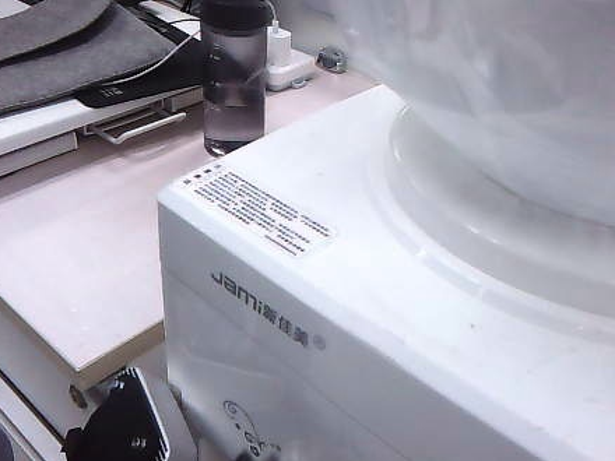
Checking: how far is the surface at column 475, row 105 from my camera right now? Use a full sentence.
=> From the viewpoint of this photo, the surface at column 475, row 105 is 8.4 inches away.
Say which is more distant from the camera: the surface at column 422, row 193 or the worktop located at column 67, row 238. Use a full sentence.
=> In terms of distance to the camera, between the surface at column 422, row 193 and the worktop located at column 67, row 238 the larger belongs to the worktop located at column 67, row 238.
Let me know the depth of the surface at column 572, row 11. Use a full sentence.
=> The camera is separated from the surface at column 572, row 11 by 6.6 inches.
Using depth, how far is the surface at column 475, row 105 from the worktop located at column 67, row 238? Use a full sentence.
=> A string stretched from the surface at column 475, row 105 to the worktop located at column 67, row 238 would measure 18.7 inches.
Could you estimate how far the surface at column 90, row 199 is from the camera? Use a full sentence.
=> From where the picture was taken, the surface at column 90, row 199 is about 25.4 inches away.
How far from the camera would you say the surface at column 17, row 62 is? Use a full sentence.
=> The z-distance from the camera to the surface at column 17, row 62 is 28.5 inches.
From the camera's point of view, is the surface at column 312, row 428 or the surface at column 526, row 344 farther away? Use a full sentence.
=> Out of the surface at column 526, row 344 and the surface at column 312, row 428, the one further from the camera is the surface at column 312, row 428.
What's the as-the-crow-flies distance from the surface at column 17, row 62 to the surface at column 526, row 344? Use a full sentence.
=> The straight-line distance between the surface at column 17, row 62 and the surface at column 526, row 344 is 26.7 inches.
